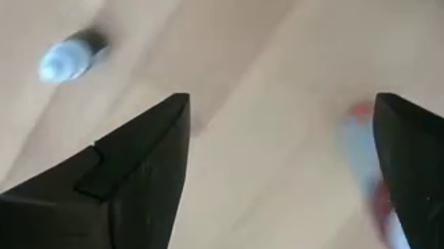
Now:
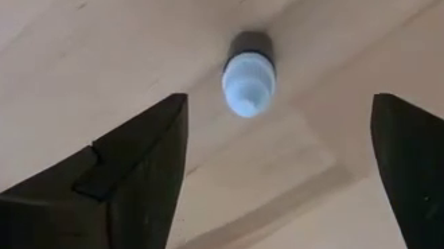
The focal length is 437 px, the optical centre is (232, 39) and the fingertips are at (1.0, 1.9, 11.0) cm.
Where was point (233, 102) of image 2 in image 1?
[52, 76]
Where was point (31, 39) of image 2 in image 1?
out of view
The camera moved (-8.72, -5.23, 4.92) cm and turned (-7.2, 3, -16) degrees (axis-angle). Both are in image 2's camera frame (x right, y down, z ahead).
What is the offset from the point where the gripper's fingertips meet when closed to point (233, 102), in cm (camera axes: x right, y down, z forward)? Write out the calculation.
Match in image 1: (52, 76)
Lens distortion: small
Without the rotation = (52, 76) rotated by (7.2, -3, 16) degrees = (28, -34)
Shift in x = 28 − 233 = -205 px
Pixels from centre = 28 − 232 = -204 px
Depth = (focal length × move right − pixels from centre × move ahead) / shift = (437 × (-8.72) − (-204) × 4.92) / (-205) = (-3810.64 − (-1003.68)) / (-205) = -2806.96 / (-205) = 13.7 cm
Right of the camera = (x − centre x) × depth / focal length = (233 − 232) × 13.7 / 437 = 0.0 cm
Down from the camera = (y − centre y) × depth / focal length = (102 − 39) × 13.7 / 437 = 2.0 cm
Offset = (right, down, depth) − fingertips = (0.0, 2.0, 13.7) − (1.0, 1.9, 11.0) = (-1.0, 0.1, 2.7) cm
Between the fingers? no
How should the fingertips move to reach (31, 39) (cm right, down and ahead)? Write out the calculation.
Match in image 1: out of view, so can't triangulate
Estimated depth ≈ 17.9 cm
Right of the camera = (x − centre x) × depth / focal length = (31 − 232) × 17.9 / 437 = -8.2 cm
Down from the camera = (y − centre y) × depth / focal length = (39 − 39) × 17.9 / 437 = 0.0 cm
Offset = (right, down, depth) − fingertips = (-8.2, 0.0, 17.9) − (1.0, 1.9, 11.0) = (-9.2, -1.9, 6.9) cm
Between the fingers? no
